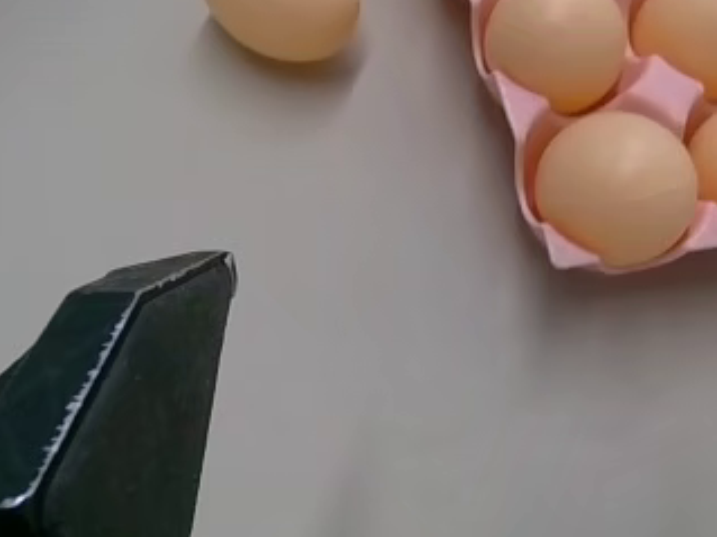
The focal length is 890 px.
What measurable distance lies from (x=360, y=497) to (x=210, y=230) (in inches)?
3.07

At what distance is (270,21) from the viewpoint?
243 mm

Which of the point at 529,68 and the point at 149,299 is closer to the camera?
the point at 149,299

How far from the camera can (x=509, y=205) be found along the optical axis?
24.6 centimetres

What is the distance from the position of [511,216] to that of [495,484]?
7.7 cm

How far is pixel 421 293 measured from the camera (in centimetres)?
22.7

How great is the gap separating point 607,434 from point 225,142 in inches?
4.97

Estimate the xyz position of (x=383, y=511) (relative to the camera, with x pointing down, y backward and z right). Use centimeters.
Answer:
(5.3, -19.8, 0.6)

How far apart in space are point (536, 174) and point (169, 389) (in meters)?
0.168

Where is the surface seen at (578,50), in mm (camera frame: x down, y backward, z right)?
(-58, -228, 58)

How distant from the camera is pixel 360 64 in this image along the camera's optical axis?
26.7cm

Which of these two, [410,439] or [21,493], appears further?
[410,439]

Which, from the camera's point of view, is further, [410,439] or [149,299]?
[410,439]

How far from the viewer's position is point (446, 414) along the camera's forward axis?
0.690ft

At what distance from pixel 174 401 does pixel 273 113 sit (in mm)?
179

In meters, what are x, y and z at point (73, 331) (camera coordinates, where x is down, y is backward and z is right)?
(0.005, -0.072, -0.022)

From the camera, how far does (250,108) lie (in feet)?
0.828

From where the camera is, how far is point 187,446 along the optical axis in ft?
0.285

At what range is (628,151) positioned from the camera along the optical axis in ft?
0.680

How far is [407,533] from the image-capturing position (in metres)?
0.196
